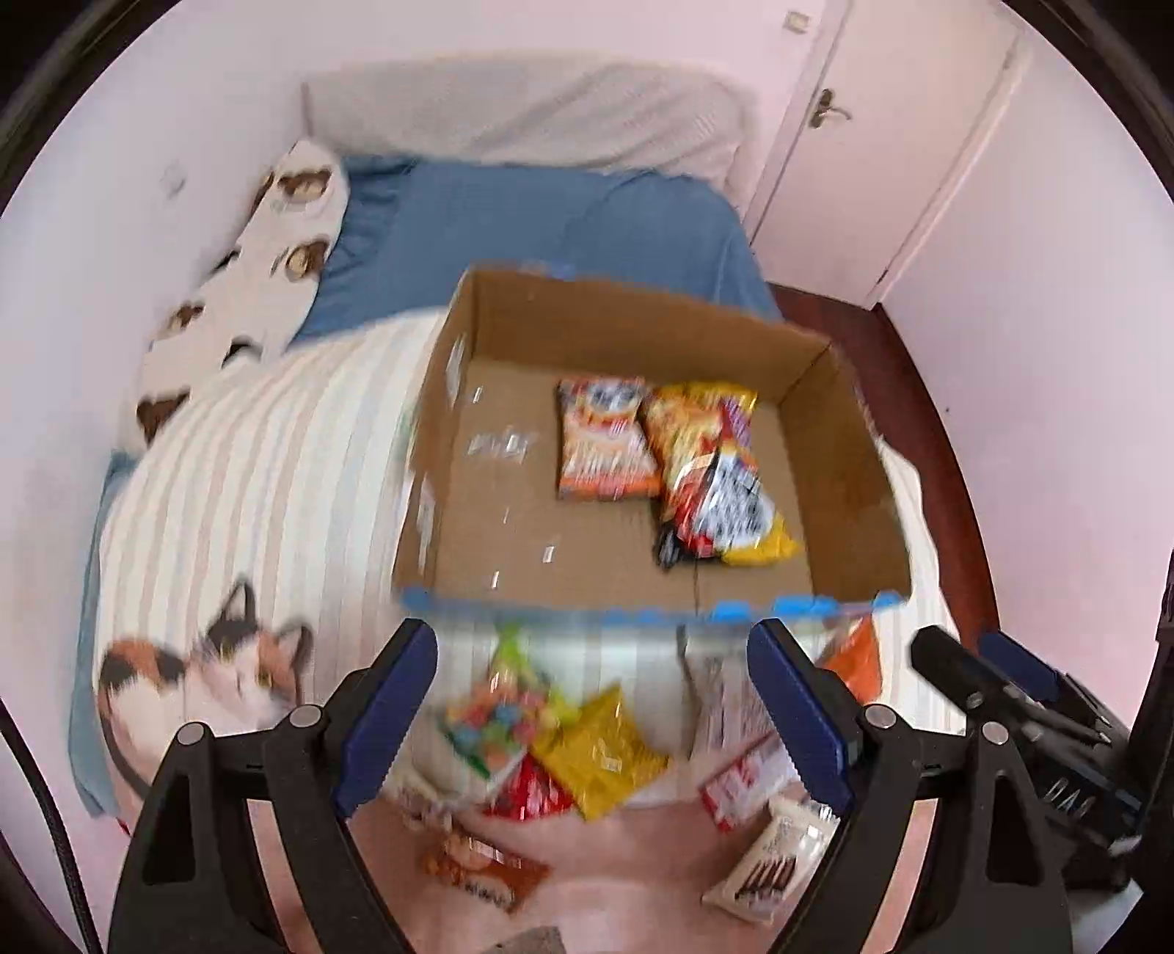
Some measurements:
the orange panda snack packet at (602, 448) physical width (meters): 0.066
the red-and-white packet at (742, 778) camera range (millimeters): 287
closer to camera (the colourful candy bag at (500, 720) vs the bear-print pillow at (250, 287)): colourful candy bag
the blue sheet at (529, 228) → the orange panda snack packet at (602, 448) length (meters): 1.011
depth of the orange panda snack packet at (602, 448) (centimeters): 34.4
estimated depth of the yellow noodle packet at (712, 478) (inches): 13.1
